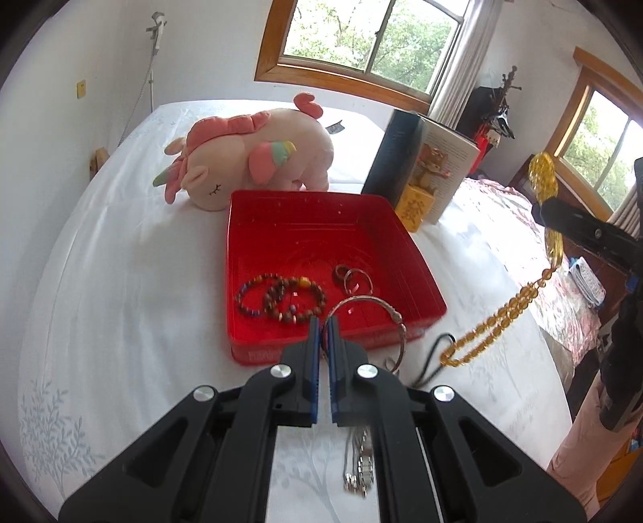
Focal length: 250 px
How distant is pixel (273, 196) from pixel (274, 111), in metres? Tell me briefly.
Straight-line distance, pixel (274, 111) to pixel (273, 196): 0.156 m.
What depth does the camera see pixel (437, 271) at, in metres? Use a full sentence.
In this image, the depth of pixel (437, 271) is roughly 0.416 m.
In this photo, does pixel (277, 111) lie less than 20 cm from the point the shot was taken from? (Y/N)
N
